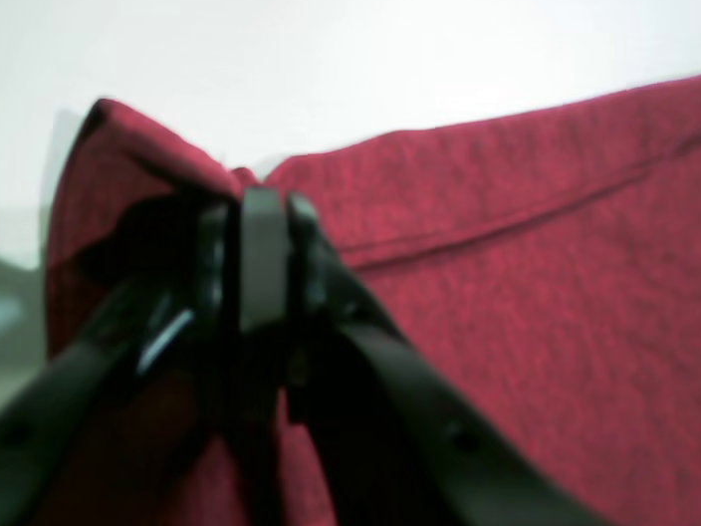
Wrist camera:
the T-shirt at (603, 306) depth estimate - 0.188 m
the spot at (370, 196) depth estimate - 0.150 m
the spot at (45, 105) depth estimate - 0.115 m
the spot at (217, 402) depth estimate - 0.105 m
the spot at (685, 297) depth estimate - 0.205 m
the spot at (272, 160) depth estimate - 0.141 m
